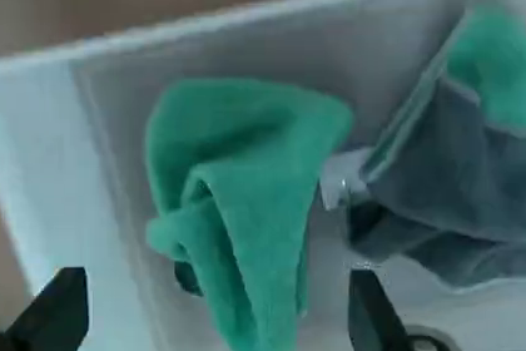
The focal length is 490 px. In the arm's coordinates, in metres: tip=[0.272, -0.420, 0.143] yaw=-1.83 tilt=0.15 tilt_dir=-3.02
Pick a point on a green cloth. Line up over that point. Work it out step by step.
Green cloth: pixel (244, 203)
Where the gripper would land: (222, 172)
Error right in the image ≈ 0.011 m
Error up in the image ≈ -0.016 m
Image right, in the arm's axes = (cos(yaw), sin(yaw)) = (cos(-1.83), sin(-1.83)) = (-0.256, -0.967)
Image up, in the arm's axes = (-sin(yaw), cos(yaw)) = (0.967, -0.256)
Move = error right × image right + error up × image up = 0.011 × (-0.256, -0.967) + (-0.016) × (0.967, -0.256) = (-0.018, -0.007) m
Goal = tip + move = (0.272, -0.420) + (-0.018, -0.007) = (0.254, -0.427) m
Length of the move = √((-0.018)² + (-0.007)²) = 0.019 m
Lined up before moving (within 0.02 m)? 0.019 < 0.02, so yes
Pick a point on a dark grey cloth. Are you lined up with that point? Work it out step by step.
Dark grey cloth: pixel (484, 189)
Where the gripper would land: (222, 172)
Error right in the image ≈ 0.141 m
Error up in the image ≈ -0.015 m
Image right, in the arm's axes = (cos(yaw), sin(yaw)) = (cos(-1.83), sin(-1.83)) = (-0.256, -0.967)
Image up, in the arm's axes = (-sin(yaw), cos(yaw)) = (0.967, -0.256)
Move = error right × image right + error up × image up = 0.141 × (-0.256, -0.967) + (-0.015) × (0.967, -0.256) = (-0.051, -0.133) m
Goal = tip + move = (0.272, -0.420) + (-0.051, -0.133) = (0.221, -0.553) m
Length of the move = √((-0.051)² + (-0.133)²) = 0.142 m
Lined up (within 0.02 m)? 0.142 ≥ 0.02, so no
